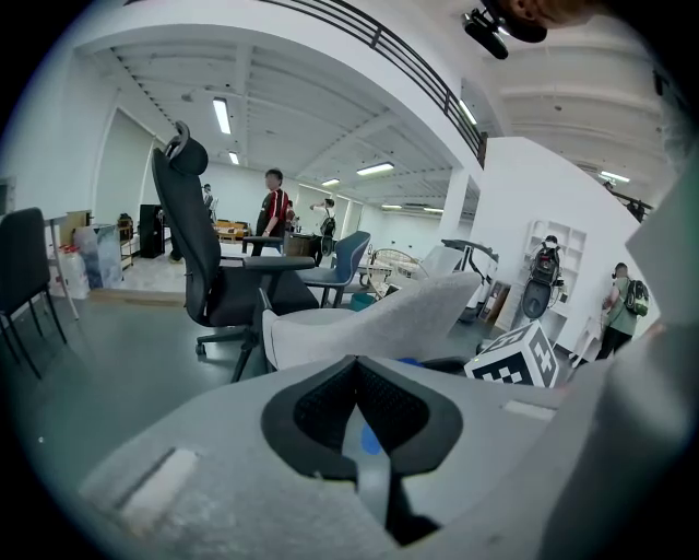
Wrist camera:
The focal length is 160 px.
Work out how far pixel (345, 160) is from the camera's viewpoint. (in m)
3.663m
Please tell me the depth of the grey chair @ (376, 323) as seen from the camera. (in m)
0.194m
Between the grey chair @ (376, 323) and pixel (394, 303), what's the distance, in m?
0.033m
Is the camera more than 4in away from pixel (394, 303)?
yes
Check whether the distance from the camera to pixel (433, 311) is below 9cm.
no
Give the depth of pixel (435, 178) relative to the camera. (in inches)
122.8in
